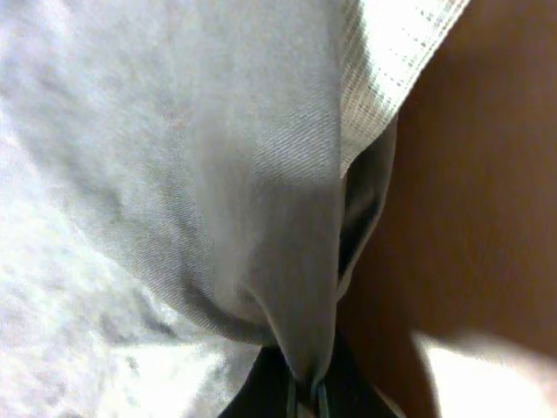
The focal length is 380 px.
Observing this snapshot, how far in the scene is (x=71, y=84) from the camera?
0.554 ft

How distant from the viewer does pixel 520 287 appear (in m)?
0.099

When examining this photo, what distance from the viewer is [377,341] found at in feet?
0.386

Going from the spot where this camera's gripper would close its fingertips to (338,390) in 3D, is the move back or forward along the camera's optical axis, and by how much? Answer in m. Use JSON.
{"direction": "back", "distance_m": 0.033}

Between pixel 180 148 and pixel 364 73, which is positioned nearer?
pixel 364 73

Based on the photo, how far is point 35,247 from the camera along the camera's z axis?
174mm

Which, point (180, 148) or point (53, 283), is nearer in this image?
point (180, 148)

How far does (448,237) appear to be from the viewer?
0.107 meters

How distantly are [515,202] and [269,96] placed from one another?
0.077 m

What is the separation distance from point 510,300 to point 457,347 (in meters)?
0.020

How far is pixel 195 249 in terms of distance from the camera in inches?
5.45

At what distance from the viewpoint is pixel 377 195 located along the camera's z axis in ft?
0.364

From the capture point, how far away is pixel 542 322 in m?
0.097

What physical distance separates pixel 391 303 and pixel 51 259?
145 mm

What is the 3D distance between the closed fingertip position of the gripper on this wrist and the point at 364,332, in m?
0.033

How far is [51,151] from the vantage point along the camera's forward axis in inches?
6.74

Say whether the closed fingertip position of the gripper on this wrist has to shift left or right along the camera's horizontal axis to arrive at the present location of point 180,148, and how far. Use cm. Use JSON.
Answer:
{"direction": "left", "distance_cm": 4.3}

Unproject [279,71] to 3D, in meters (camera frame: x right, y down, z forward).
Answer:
(0.000, -0.042, 0.115)

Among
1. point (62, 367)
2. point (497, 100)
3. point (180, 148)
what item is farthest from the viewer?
point (62, 367)

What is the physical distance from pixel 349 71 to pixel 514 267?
0.072 metres

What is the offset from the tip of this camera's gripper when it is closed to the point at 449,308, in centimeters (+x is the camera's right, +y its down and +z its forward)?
(4.4, -0.5, 1.3)

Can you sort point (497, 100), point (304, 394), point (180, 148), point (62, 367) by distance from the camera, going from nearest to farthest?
1. point (304, 394)
2. point (497, 100)
3. point (180, 148)
4. point (62, 367)

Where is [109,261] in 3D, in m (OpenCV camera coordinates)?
(-0.067, 0.021, 0.155)

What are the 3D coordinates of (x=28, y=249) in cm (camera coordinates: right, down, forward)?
(-11.2, 1.8, 17.6)

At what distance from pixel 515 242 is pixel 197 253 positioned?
0.335ft

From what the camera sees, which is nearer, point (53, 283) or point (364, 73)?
point (364, 73)
